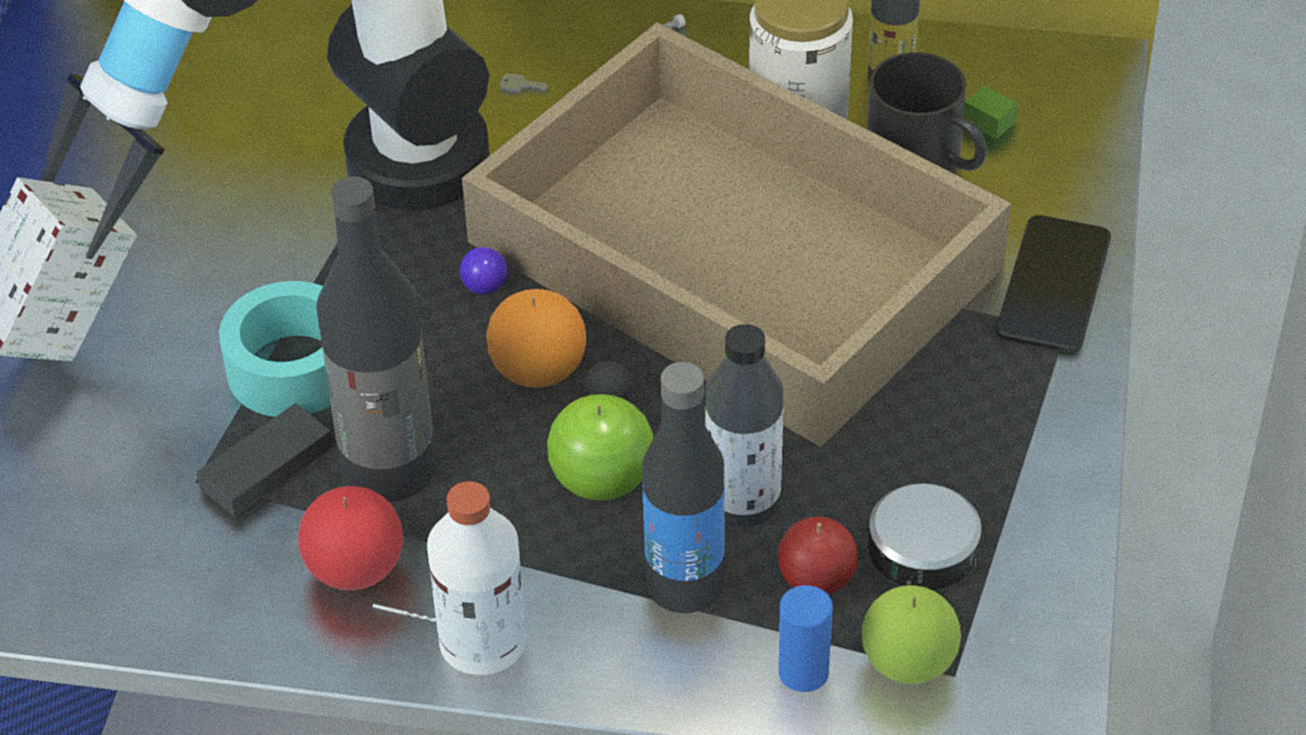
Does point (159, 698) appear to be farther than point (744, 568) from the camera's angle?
Yes

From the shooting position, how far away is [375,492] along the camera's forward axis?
83.27 inches

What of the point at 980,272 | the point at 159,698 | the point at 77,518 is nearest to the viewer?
the point at 77,518

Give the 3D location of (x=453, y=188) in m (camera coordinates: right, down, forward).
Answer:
(-0.174, -0.156, 2.342)

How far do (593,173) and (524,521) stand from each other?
0.40 metres

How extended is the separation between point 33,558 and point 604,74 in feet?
2.15

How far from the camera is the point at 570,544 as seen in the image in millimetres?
2091

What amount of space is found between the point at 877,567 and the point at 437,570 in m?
0.35

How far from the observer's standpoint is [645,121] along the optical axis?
242.1 cm

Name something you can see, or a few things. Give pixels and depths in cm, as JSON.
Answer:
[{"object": "mug", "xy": [923, 109], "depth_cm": 240.6}, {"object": "bottle", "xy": [684, 499], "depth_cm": 194.5}]

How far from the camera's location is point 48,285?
2.14m

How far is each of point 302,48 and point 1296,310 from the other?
3.267 feet

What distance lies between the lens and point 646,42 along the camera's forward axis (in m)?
2.38

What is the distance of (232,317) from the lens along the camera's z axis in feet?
7.21

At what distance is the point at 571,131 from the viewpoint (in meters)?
2.35

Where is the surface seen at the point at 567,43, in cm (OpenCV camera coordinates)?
(-7.9, -30.2, 250.2)

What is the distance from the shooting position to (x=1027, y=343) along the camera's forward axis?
7.303 ft

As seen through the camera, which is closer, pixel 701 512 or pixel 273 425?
pixel 701 512
